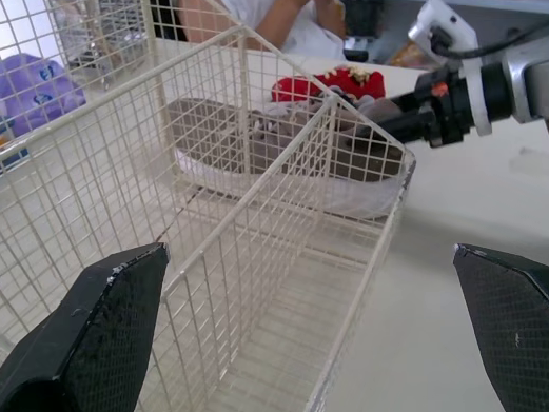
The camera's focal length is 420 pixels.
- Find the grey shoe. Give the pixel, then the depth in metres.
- (250, 140), 0.371m
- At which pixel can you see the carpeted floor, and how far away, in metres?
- The camera can't see the carpeted floor from here.
